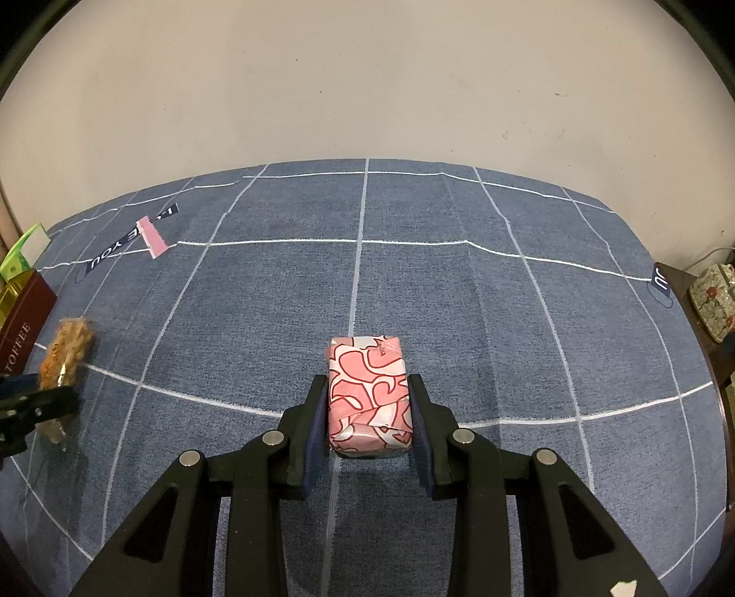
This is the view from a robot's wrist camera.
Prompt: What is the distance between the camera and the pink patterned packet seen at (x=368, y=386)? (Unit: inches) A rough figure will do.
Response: Looks like 4 in.

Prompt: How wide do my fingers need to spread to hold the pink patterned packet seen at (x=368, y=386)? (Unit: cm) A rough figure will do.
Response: I'd say 3 cm.

